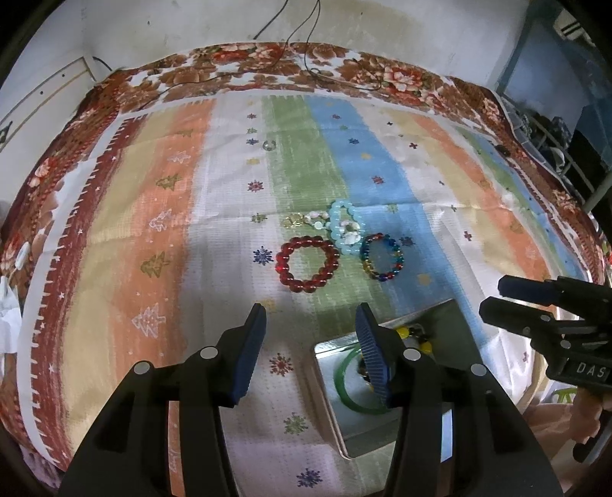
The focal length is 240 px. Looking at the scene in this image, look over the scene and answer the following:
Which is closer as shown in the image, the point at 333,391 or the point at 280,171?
the point at 333,391

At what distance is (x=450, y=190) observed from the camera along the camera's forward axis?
0.385 meters

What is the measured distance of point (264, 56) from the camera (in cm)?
64.3

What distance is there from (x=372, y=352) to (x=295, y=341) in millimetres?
141

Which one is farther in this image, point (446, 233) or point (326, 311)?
point (446, 233)

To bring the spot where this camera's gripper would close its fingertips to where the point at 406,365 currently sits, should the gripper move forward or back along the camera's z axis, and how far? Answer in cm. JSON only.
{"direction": "back", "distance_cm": 5.9}

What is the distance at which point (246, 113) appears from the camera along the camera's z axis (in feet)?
1.416

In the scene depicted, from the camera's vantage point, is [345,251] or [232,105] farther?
[232,105]

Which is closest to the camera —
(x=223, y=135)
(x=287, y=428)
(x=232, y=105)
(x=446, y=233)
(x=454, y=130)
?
(x=287, y=428)

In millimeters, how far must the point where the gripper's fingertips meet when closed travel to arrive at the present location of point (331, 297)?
120

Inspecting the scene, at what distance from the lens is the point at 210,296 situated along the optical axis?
222 millimetres

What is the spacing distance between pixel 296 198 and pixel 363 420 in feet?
0.914

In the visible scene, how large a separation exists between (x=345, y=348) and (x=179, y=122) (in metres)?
0.521

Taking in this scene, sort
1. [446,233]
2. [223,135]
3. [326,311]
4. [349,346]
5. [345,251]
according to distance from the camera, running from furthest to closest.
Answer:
[223,135], [446,233], [345,251], [326,311], [349,346]

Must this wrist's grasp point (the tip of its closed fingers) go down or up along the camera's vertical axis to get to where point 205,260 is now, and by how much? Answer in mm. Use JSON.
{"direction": "up", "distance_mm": 26}

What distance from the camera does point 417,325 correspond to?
23.0 cm

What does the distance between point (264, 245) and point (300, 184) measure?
0.382 ft

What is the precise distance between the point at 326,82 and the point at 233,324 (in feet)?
2.430

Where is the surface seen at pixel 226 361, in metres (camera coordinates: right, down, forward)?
(-0.030, 0.039, 0.075)

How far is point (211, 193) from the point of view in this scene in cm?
29.7

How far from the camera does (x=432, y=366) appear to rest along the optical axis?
0.068 meters

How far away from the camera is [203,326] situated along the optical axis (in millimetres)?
203

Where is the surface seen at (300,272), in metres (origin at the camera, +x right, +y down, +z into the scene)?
(-0.011, 0.022, 0.256)

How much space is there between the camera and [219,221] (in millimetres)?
274

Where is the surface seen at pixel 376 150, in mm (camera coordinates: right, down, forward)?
(127, -196, 409)

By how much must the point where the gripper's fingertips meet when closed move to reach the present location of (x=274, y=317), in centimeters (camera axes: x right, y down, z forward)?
(-3.5, 2.9, 9.4)

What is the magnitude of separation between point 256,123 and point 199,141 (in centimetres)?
12.2
